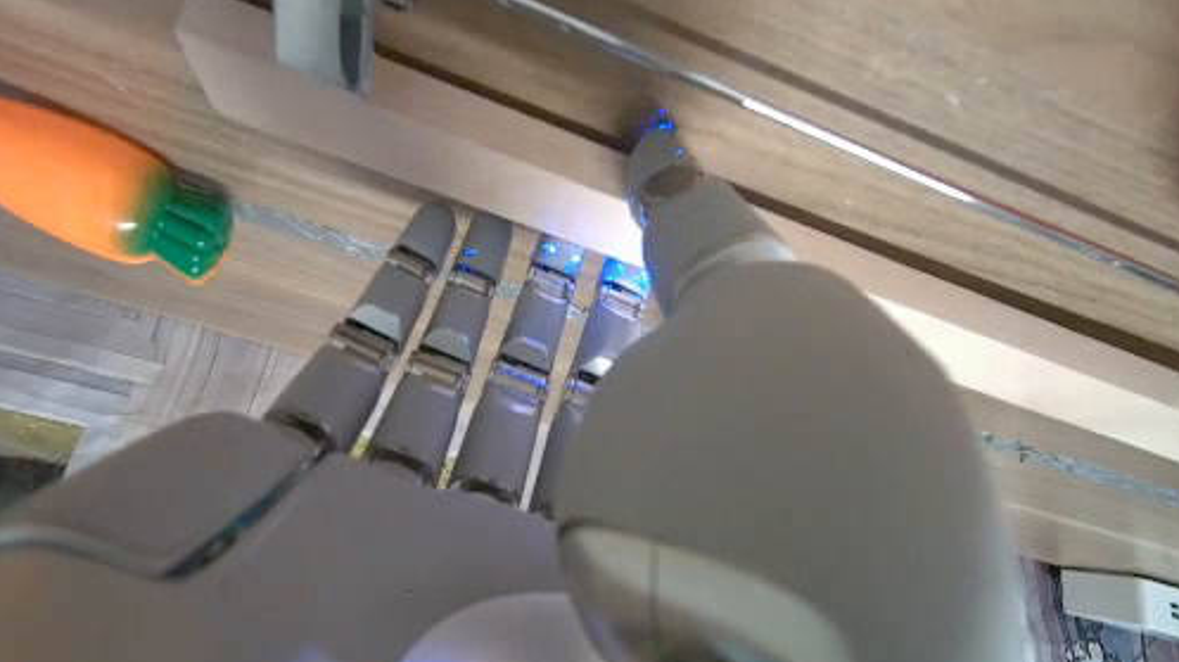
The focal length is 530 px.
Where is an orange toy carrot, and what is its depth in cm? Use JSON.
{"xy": [81, 181], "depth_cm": 17.5}
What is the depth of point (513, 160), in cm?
12.3
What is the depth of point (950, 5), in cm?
9.0
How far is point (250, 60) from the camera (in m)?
0.12
